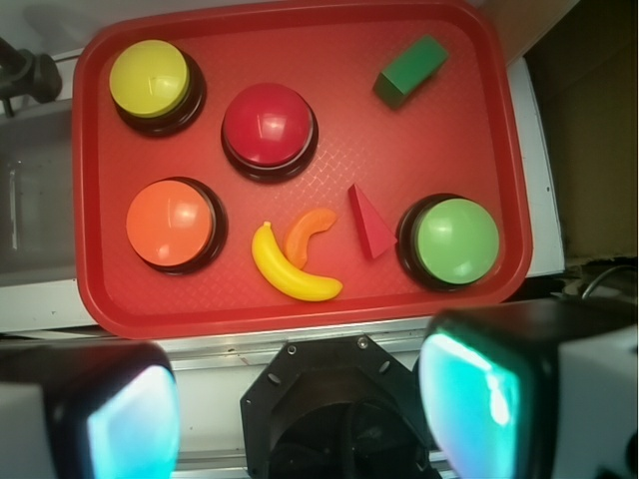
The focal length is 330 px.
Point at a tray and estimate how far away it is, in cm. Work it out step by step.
Position in the image: (449, 142)
Edge pixels: (74, 182), (517, 145)
Span in pixels = sqrt((517 - 74)**2 + (182 - 145)**2) = 445 px
Real span ~ 40.2 cm
Distance = focal length * real span / span in pixels = 330 * 40.2 / 445 = 29.8 cm
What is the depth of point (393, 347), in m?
0.29
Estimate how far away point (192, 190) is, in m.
0.27
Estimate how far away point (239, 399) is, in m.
0.28
